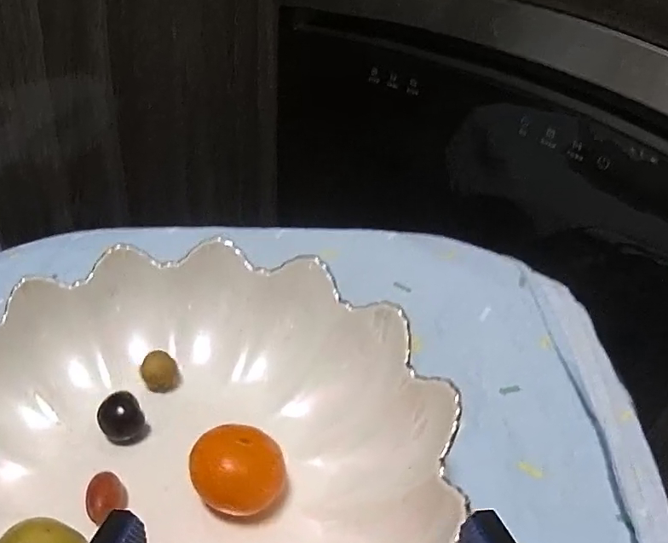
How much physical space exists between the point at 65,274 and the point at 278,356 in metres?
0.222

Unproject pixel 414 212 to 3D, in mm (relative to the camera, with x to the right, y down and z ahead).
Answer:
(92, -69, 600)

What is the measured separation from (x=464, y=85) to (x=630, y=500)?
15.44 inches

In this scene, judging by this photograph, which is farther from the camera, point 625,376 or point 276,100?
point 276,100

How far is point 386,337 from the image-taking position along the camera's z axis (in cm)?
26.9

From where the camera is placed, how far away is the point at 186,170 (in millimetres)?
702

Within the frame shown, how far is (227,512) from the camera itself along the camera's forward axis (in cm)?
22.1

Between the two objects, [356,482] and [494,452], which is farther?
[494,452]

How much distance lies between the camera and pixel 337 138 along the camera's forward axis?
2.124 ft

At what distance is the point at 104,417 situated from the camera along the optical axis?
0.256 meters

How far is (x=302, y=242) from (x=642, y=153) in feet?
0.982

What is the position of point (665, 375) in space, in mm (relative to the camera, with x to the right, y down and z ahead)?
(309, 80, 410)

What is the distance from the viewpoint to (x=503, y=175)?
0.492m

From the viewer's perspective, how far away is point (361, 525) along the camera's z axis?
0.720ft

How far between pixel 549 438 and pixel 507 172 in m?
0.282

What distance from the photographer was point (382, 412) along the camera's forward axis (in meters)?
0.252

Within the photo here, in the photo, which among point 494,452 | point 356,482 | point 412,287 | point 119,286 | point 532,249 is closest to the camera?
point 356,482
